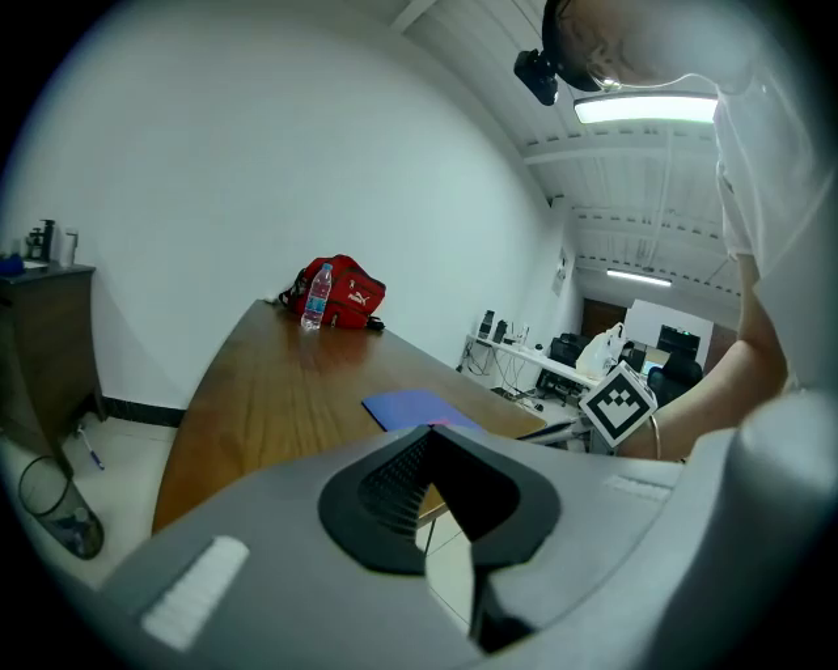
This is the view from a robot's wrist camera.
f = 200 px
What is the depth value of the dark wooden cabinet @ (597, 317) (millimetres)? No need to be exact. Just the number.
4184

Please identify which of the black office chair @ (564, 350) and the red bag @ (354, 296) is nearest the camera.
red bag

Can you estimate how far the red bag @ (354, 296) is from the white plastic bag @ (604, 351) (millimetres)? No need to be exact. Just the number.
1576

